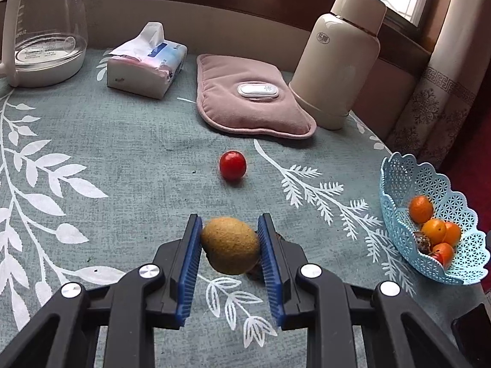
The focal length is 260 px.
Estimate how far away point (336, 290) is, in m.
0.068
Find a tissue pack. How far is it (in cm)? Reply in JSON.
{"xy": [146, 67], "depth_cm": 33.2}
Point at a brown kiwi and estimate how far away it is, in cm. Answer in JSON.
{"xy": [230, 245], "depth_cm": 10.7}
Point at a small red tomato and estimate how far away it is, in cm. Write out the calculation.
Location: (232, 165)
Edge pixels: (232, 150), (232, 183)
Span in the image = 183 - 150 = 33 px
Physical span ≈ 3.5 cm
Distance from the camera = focal length * physical span / span in the image = 260 * 3.5 / 33 = 27.6 cm
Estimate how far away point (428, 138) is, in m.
0.788
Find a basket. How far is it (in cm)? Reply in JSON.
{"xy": [395, 188], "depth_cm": 32.0}
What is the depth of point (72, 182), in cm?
21.1
